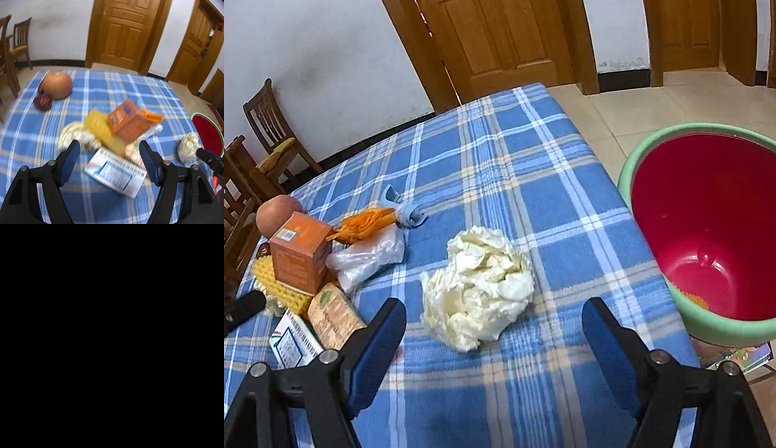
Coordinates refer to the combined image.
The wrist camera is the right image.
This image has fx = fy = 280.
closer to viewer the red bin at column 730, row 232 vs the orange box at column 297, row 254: orange box
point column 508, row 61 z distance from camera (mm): 1518
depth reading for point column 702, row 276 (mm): 358
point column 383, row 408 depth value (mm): 139
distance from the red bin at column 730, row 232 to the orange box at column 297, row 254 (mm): 529
